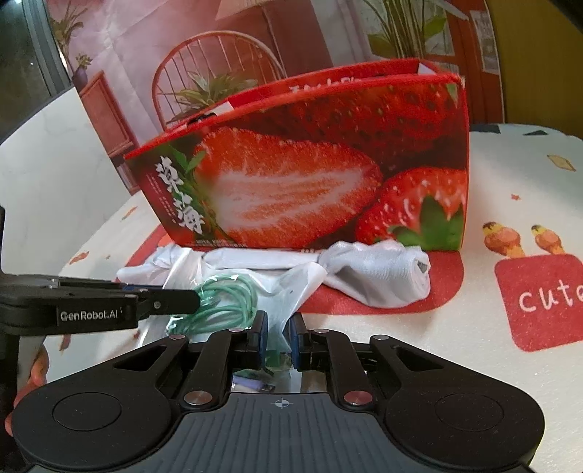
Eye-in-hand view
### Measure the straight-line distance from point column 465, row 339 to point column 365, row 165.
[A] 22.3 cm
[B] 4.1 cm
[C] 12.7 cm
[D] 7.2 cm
C

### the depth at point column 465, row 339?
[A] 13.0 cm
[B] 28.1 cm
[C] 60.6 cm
A

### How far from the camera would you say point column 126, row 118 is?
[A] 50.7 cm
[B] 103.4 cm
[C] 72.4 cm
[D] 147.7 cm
C

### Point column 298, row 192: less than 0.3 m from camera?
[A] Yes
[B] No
A

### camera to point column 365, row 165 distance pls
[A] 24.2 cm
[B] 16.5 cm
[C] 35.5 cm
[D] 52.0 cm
B

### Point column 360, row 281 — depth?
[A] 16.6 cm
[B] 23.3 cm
A

